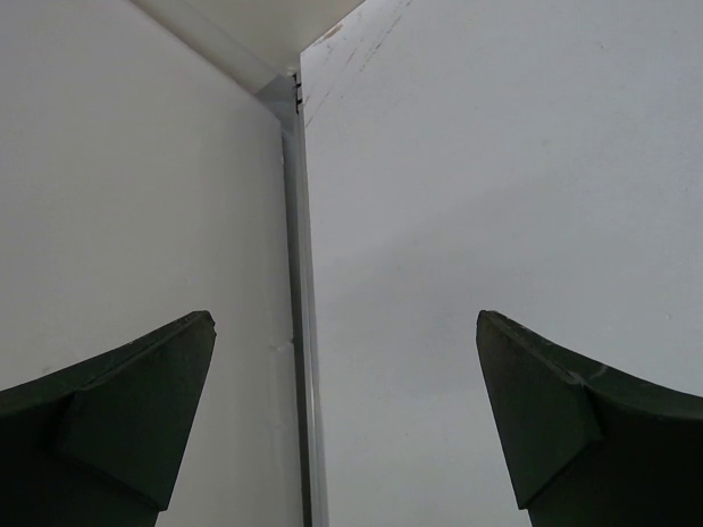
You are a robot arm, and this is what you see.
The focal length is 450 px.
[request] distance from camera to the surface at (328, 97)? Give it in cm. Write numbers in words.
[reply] fifty-two centimetres
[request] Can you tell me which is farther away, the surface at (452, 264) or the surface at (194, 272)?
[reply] the surface at (194, 272)
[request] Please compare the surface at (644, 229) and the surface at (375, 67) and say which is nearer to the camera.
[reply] the surface at (644, 229)
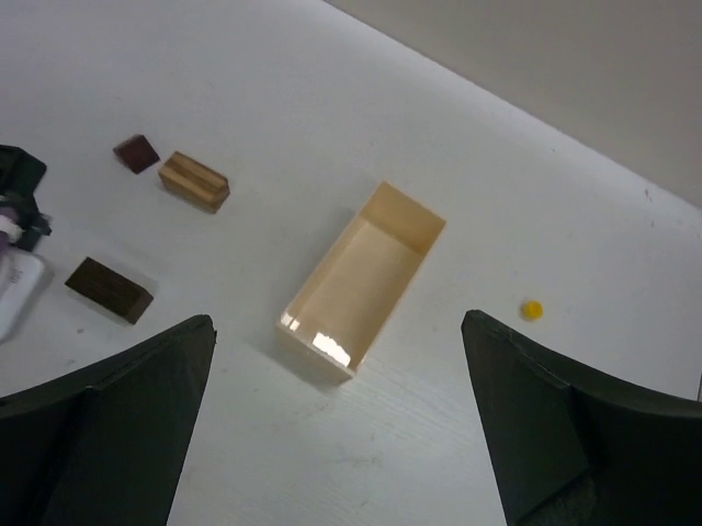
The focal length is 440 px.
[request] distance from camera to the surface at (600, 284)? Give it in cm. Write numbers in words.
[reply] forty-eight centimetres
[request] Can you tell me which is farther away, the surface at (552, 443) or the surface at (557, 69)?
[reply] the surface at (557, 69)
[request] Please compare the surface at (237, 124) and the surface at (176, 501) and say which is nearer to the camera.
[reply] the surface at (176, 501)
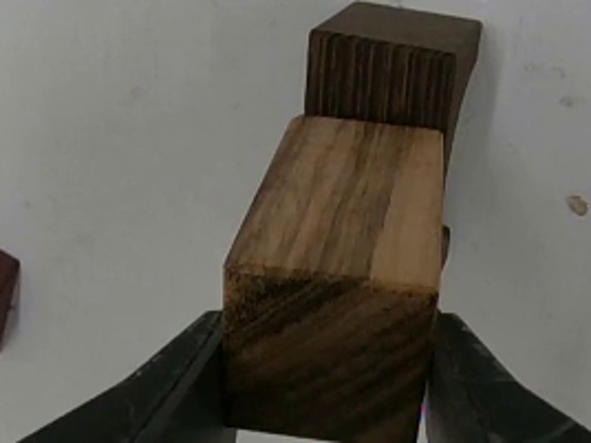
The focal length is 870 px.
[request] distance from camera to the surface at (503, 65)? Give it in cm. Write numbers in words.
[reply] nineteen centimetres
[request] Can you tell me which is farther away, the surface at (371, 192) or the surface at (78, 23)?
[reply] the surface at (78, 23)
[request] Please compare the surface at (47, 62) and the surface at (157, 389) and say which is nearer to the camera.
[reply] the surface at (157, 389)
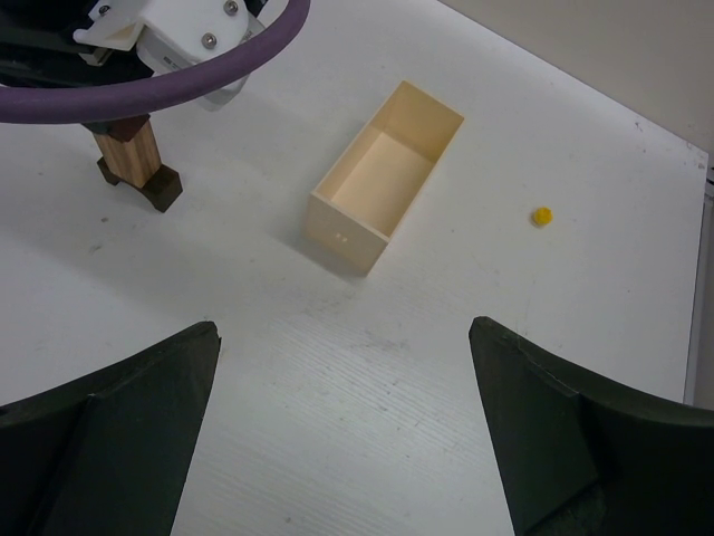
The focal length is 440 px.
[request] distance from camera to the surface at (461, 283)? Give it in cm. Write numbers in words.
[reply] forty-three centimetres
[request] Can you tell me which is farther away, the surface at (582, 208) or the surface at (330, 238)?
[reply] the surface at (582, 208)
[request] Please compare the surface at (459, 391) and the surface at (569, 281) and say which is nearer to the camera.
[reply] the surface at (459, 391)
